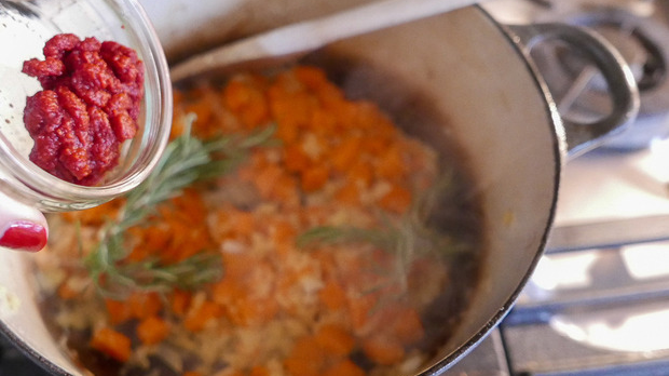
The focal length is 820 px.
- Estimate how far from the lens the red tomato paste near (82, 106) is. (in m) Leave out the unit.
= 0.246
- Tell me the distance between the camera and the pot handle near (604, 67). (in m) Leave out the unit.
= 0.328
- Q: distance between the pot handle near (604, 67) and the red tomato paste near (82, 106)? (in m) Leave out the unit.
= 0.212
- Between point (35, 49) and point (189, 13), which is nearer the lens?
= point (35, 49)
